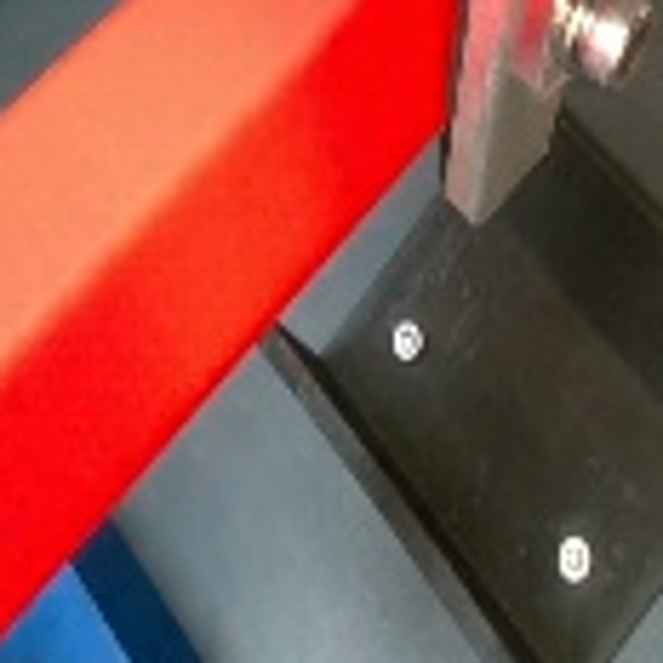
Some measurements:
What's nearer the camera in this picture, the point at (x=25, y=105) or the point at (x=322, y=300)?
the point at (x=25, y=105)
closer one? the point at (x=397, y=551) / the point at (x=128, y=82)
the point at (x=128, y=82)
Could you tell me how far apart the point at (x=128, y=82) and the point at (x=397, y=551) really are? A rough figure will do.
216 mm
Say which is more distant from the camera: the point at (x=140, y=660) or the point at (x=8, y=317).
the point at (x=140, y=660)
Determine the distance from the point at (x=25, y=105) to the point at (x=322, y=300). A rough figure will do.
221 mm
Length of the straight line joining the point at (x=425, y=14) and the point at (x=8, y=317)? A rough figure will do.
68 mm
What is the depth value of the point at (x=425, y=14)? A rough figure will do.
132 mm
